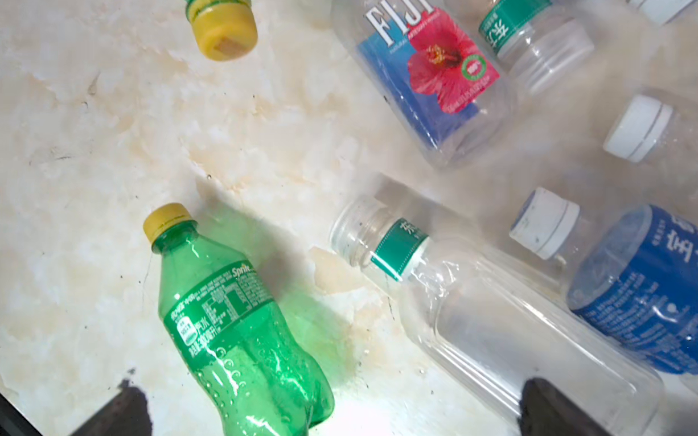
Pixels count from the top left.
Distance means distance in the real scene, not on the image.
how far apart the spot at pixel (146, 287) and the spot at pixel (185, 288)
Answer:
roughly 0.094 metres
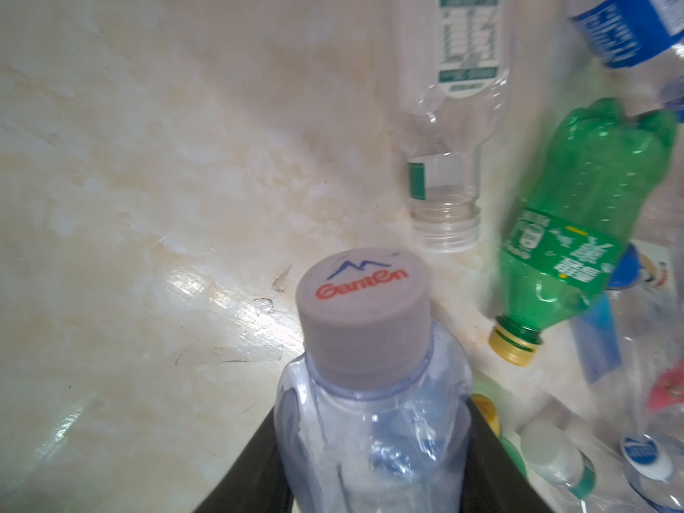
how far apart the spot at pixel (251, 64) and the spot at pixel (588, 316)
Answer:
roughly 0.283 metres
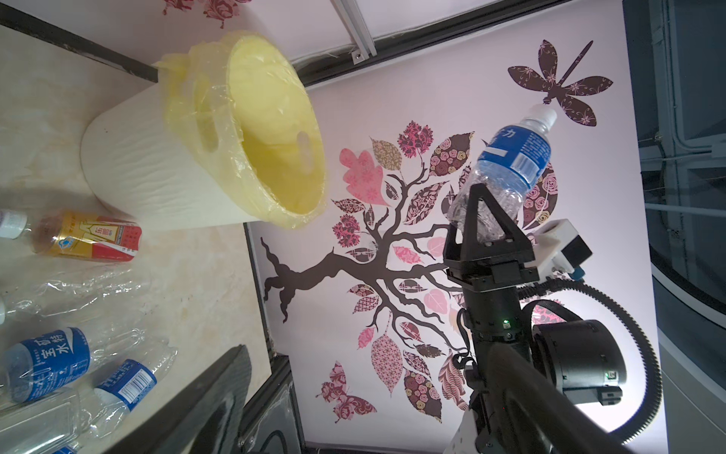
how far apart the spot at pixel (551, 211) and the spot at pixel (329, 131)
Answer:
roughly 0.568 metres
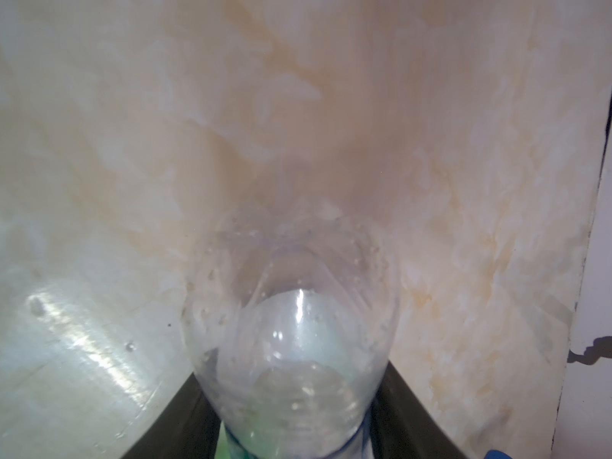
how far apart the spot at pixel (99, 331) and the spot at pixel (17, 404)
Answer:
roughly 0.038 metres
